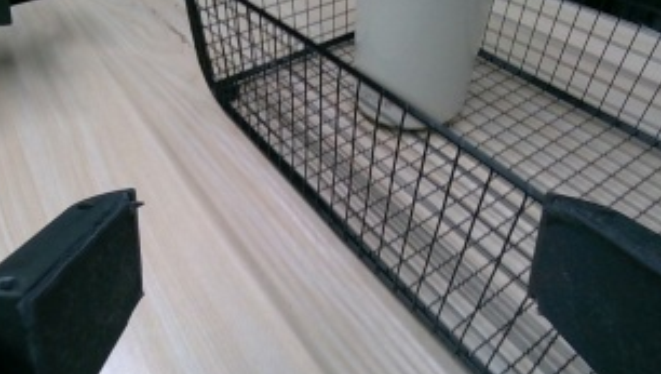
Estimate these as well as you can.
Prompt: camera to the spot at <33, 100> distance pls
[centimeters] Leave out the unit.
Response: 35.4

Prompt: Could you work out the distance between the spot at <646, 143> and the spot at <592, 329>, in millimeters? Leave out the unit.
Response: 288

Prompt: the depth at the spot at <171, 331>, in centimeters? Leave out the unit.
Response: 22.0

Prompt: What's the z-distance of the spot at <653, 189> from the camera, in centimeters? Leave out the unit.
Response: 28.9

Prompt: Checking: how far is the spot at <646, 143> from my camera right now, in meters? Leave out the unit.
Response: 0.317

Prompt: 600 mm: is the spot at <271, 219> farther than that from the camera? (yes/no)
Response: No

